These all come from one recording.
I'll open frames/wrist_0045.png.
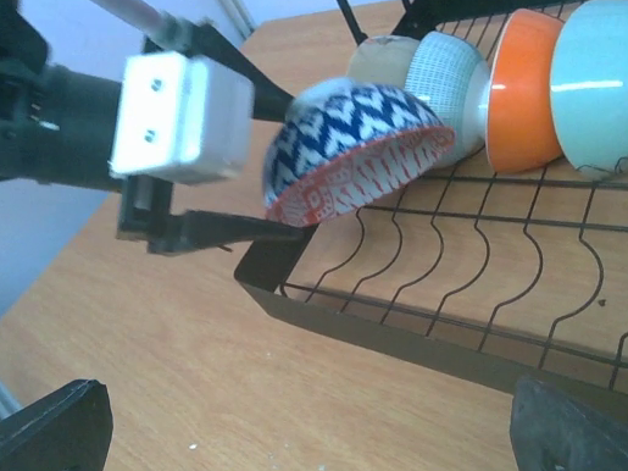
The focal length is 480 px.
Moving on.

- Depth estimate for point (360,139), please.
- Approx. 221mm.
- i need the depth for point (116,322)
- Approx. 520mm.
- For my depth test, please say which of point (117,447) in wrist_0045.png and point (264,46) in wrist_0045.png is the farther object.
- Point (264,46) in wrist_0045.png.
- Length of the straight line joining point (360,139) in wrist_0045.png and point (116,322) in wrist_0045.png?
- Approx. 406mm.
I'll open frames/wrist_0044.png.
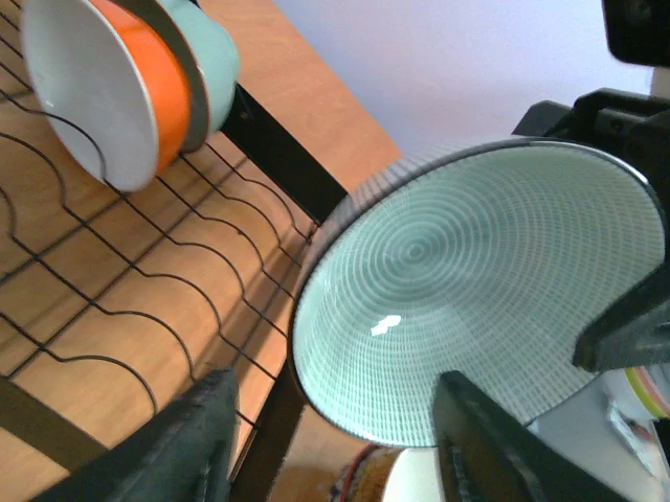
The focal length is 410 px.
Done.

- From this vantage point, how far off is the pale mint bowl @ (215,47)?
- Approx. 281mm.
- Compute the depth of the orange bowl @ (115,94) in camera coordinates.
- Approx. 239mm.
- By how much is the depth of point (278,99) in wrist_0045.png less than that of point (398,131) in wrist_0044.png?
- 500mm.
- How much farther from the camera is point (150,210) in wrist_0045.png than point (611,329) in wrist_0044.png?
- 112mm.
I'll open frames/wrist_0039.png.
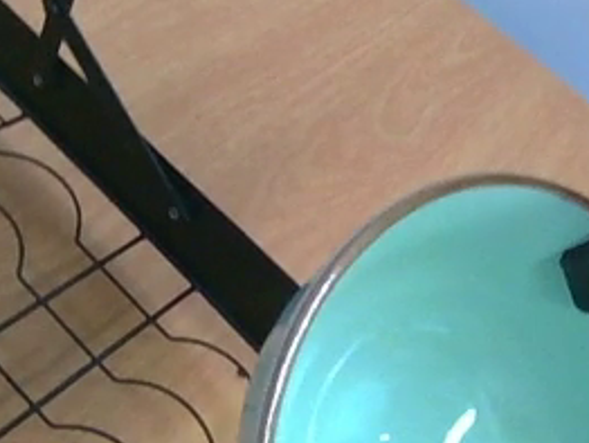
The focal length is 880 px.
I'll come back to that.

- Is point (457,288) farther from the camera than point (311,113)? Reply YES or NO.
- NO.
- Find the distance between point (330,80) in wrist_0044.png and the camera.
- Approx. 680mm.
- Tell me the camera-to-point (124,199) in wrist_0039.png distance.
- Approx. 423mm.
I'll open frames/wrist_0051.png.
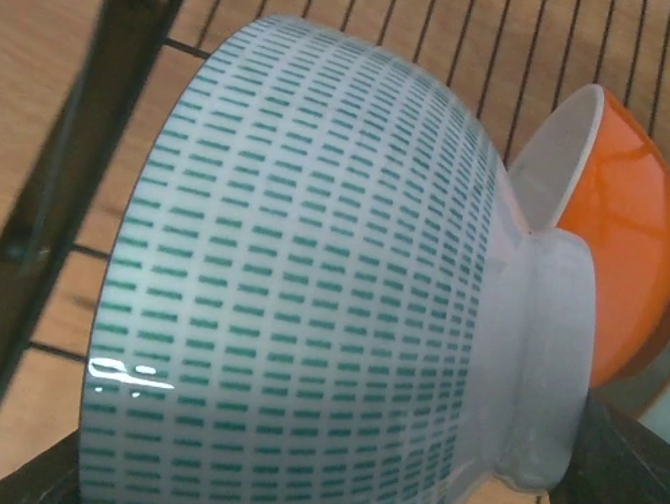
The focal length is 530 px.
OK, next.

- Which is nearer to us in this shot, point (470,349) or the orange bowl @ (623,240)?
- Point (470,349).
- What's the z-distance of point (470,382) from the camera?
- Approx. 75mm.
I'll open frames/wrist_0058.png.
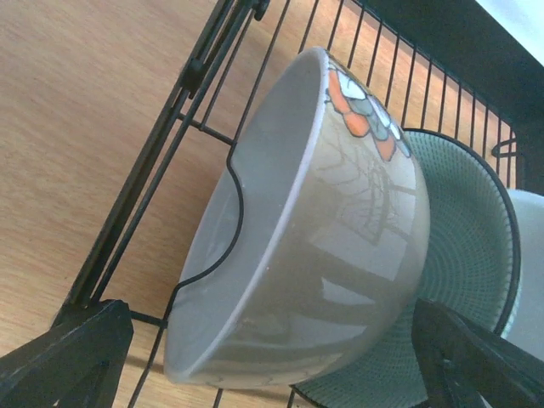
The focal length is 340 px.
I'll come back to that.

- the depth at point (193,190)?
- Approx. 178mm.
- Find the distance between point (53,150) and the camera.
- Approx. 153mm.
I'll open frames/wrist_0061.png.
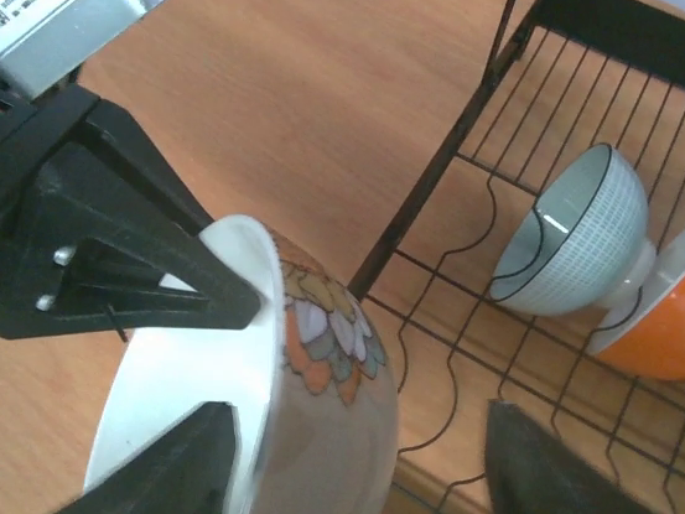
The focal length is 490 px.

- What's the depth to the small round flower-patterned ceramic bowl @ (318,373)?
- Approx. 101mm.
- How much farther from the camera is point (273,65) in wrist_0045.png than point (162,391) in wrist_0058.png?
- 594mm.
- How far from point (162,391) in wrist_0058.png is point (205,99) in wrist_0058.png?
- Approx. 149mm.
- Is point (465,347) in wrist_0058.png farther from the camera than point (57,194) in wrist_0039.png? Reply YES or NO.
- NO.
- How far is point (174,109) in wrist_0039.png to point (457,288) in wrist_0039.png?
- Approx. 351mm.
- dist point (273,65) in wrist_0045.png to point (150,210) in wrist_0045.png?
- Approx. 581mm.
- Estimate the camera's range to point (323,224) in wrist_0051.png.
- Approx. 65mm.
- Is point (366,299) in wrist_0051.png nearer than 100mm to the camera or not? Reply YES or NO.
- YES.
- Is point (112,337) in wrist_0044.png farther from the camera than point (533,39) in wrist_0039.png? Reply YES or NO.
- NO.
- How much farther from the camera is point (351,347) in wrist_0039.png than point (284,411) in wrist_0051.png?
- 135mm.
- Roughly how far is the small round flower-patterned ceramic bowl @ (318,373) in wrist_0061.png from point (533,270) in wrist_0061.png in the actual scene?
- Approx. 257mm.
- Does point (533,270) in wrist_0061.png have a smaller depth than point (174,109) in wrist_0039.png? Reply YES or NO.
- YES.
